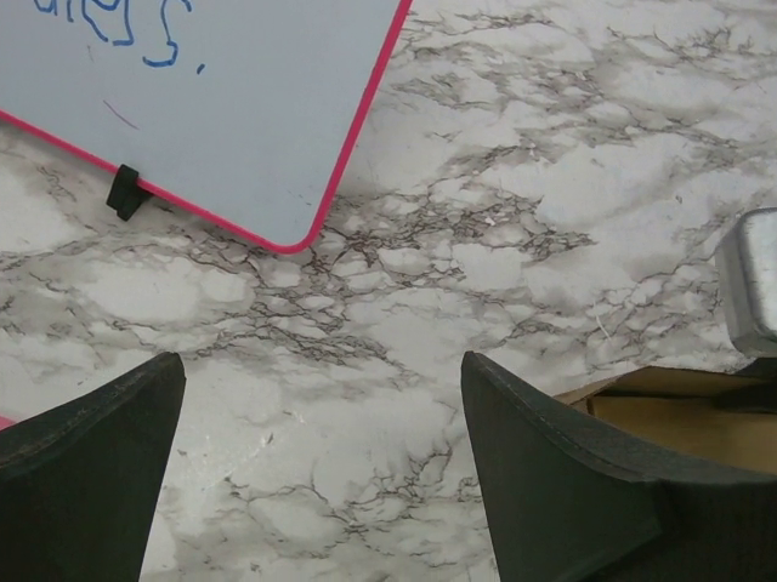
**Question:** Along the approach axis only, how far from the fingertips to the cardboard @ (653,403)? Tell me briefly.
**Answer:** Roughly 56 mm ahead of the tips.

**Question:** If the gripper were to line up with the cardboard, would it shift left or right? Tell me briefly.
**Answer:** My answer: right.

**Question:** Check whether the whiteboard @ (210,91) lies right of the TCP. True or false?
**Answer:** false

**Question:** What's the along-axis gap between the gripper tips and the whiteboard? Tell me briefly.
**Answer:** 228 mm forward.

